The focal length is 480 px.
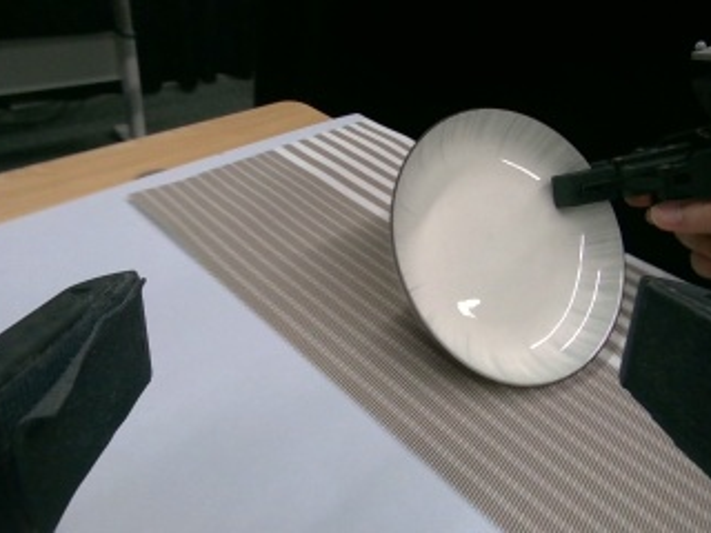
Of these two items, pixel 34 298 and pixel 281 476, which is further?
pixel 34 298

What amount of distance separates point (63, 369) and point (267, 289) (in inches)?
10.28

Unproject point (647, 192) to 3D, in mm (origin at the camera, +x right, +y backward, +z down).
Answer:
(190, -321, -49)

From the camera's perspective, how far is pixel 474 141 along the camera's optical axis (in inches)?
13.03

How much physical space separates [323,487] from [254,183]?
0.267 metres

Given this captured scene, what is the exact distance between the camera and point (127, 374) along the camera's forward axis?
0.259ft

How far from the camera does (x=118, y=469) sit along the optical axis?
0.722 feet

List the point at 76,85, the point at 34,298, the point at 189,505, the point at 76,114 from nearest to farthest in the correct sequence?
the point at 189,505 < the point at 34,298 < the point at 76,85 < the point at 76,114

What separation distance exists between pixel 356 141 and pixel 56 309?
46.4cm

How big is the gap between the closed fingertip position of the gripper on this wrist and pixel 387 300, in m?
0.223

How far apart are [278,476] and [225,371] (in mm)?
68

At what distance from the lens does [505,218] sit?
1.122 feet

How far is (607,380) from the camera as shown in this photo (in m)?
0.314

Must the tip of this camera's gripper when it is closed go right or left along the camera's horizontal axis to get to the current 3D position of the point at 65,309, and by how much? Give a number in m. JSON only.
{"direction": "left", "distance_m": 0.048}

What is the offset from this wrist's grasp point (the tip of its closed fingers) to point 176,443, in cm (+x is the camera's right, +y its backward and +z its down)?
(-9.4, -12.1, 8.0)

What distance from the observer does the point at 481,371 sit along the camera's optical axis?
28.6 centimetres

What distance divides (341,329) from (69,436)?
246mm

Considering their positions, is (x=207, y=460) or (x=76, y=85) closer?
(x=207, y=460)

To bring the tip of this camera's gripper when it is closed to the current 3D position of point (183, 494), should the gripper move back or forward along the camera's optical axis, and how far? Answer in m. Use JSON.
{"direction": "forward", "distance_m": 0.104}

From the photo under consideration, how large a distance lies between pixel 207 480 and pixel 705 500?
259mm

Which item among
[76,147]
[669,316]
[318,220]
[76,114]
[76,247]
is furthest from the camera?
[76,114]

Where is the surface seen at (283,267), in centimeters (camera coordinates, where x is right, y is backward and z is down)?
(-5.2, -34.2, 0.1)

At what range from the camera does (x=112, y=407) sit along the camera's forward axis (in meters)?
0.074

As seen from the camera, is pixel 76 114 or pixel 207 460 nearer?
pixel 207 460

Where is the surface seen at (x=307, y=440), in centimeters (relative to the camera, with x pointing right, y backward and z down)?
(-2.5, -24.9, 9.1)

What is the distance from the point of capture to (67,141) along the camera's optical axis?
166.9 centimetres

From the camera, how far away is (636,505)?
0.829ft
